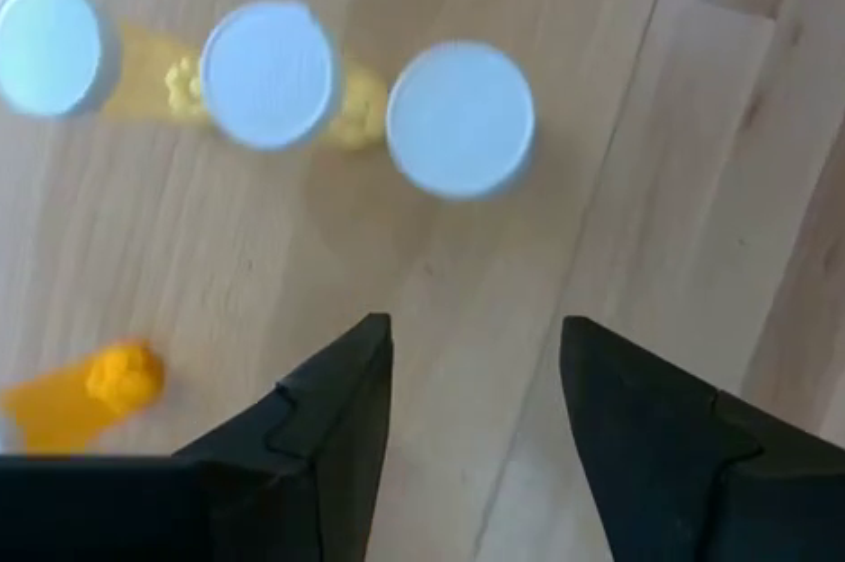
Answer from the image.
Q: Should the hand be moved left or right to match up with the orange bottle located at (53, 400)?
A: For the orange bottle located at (53, 400), it's left.
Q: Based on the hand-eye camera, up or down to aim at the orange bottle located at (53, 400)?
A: Down, toward the orange bottle located at (53, 400).
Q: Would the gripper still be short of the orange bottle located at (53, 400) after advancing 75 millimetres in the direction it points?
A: no
